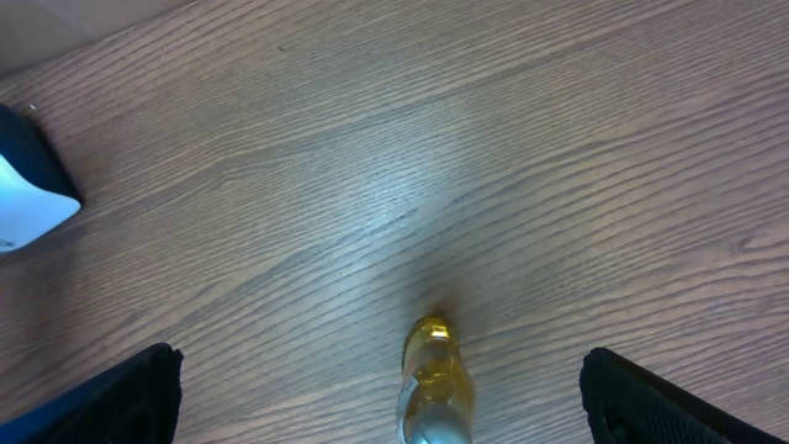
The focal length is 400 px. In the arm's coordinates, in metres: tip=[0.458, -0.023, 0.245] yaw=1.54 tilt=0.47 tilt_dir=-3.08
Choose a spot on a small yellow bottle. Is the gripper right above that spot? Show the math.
Small yellow bottle: pixel (434, 382)
Spot straight below the gripper: (405, 273)
Gap right in the picture ≈ 0.017 m
Gap up in the picture ≈ -0.045 m
Picture right, in the arm's axes = (cos(yaw), sin(yaw)) = (cos(1.54), sin(1.54)) = (0.031, 1.000)
Picture up, in the arm's axes = (-sin(yaw), cos(yaw)) = (-1.000, 0.031)
Move = gap right × picture right + gap up × picture up = 0.017 × (0.031, 1.000) + (-0.045) × (-1.000, 0.031) = (0.046, 0.016) m
New position = tip + move = (0.458, -0.023) + (0.046, 0.016) = (0.504, -0.007) m
Length of the move = √(0.046² + 0.016²) = 0.049 m
Lined up (within 0.02 m)? 0.049 ≥ 0.02, so no
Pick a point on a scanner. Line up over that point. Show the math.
Scanner: pixel (25, 197)
Spot straight below the gripper: (405, 273)
Gap right in the picture ≈ -0.307 m
Gap up in the picture ≈ 0.061 m
Picture right, in the arm's axes = (cos(yaw), sin(yaw)) = (cos(1.54), sin(1.54)) = (0.031, 1.000)
Picture up, in the arm's axes = (-sin(yaw), cos(yaw)) = (-1.000, 0.031)
Move = gap right × picture right + gap up × picture up = -0.307 × (0.031, 1.000) + 0.061 × (-1.000, 0.031) = (-0.071, -0.305) m
New position = tip + move = (0.458, -0.023) + (-0.071, -0.305) = (0.387, -0.328) m
Length of the move = √((-0.071)² + (-0.305)²) = 0.313 m
Already lined up (within 0.02 m)? 0.313 ≥ 0.02, so no
